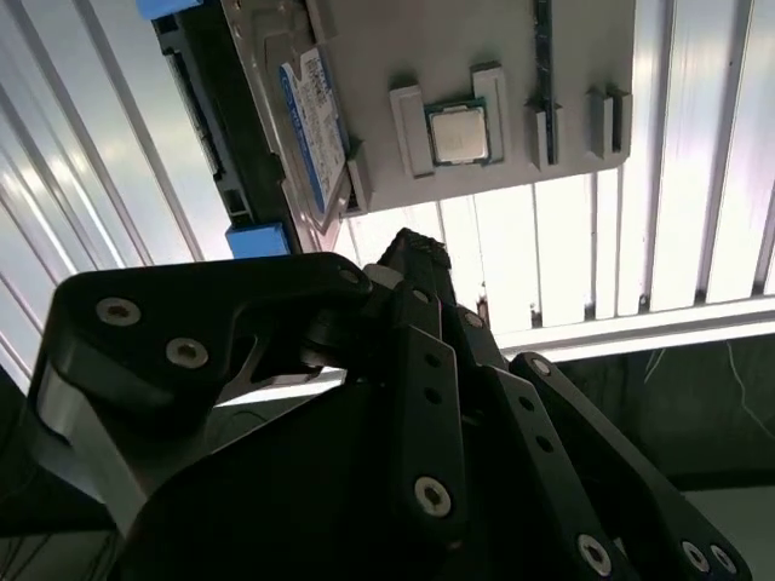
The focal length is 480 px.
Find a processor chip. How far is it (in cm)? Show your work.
Position in the image: (458, 127)
Opposite edges: (455, 107), (461, 163)
Size in the image = √((461 - 455)² + (163 - 107)²) = 56 px
Physical size ≈ 3.3 cm
Distance from the camera = focal length × physical size / size in the image = 480 × 3.3 / 56 = 28.3 cm
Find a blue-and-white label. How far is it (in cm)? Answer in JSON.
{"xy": [310, 102], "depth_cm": 21.1}
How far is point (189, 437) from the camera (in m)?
0.07
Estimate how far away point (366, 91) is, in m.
0.28
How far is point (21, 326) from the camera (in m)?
0.39
